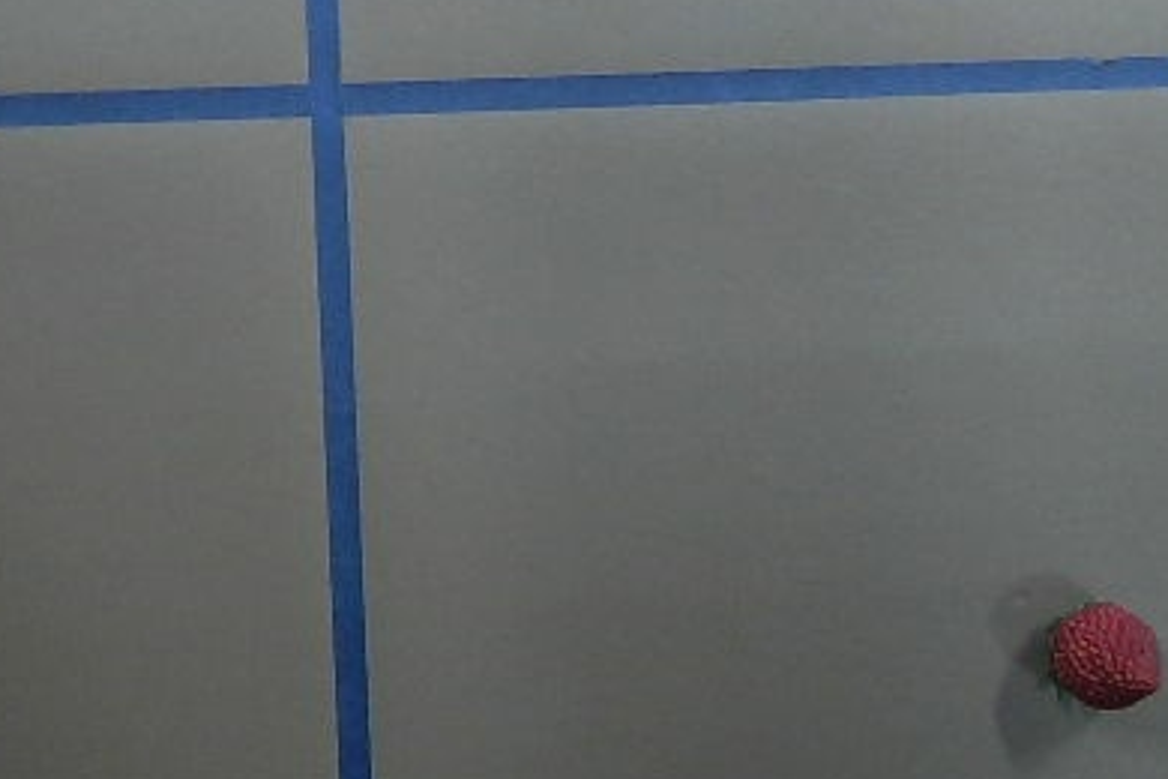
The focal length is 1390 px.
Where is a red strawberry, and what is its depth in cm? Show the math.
Pixel: (1103, 642)
Opposite edges: (1106, 603), (1106, 708)
Size in pixels = 708 - 603 = 105 px
Real size ≈ 3.0 cm
Depth = focal length × real size / size in pixels = 1390 × 3.0 / 105 = 39.7 cm
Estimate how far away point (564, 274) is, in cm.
42.3
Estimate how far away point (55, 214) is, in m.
0.420
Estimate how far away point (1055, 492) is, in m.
0.427
